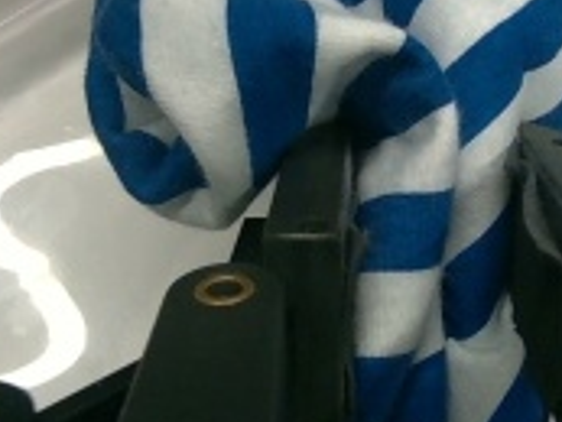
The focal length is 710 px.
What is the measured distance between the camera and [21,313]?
187 millimetres

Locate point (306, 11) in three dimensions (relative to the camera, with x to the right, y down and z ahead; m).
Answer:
(0.004, -0.025, 0.087)

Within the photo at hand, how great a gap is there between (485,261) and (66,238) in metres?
0.127

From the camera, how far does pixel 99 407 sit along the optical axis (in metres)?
0.075

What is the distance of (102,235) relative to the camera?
0.624 feet

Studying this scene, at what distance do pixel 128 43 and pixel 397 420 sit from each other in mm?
58

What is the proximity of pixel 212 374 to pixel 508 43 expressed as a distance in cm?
6.1

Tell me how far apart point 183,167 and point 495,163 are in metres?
0.043

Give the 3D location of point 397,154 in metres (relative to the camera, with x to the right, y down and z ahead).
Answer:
(0.016, -0.007, 0.091)

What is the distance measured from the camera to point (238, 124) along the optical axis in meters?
0.092

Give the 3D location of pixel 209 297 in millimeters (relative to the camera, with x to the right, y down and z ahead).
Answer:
(-7, 9, 76)

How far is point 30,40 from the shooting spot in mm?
199

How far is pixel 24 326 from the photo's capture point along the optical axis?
18.6 centimetres

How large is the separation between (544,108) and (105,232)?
0.405 feet

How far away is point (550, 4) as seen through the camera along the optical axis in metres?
0.095

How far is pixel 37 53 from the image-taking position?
0.200m

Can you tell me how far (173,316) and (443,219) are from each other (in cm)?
3.7

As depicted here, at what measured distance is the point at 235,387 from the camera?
0.202 ft
